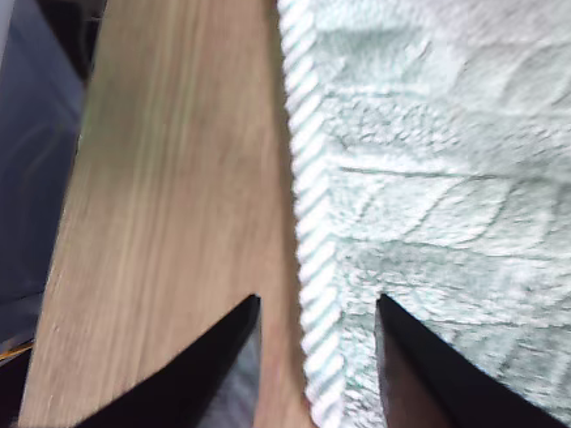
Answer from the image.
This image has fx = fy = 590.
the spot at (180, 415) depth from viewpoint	8.3cm
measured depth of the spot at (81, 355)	16.1cm
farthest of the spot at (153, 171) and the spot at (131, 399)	the spot at (153, 171)
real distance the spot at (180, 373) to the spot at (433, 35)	12.0cm
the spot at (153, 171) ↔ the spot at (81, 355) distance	5.3cm
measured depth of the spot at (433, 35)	16.7cm
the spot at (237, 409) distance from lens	10.6cm
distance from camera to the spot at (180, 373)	9.5cm
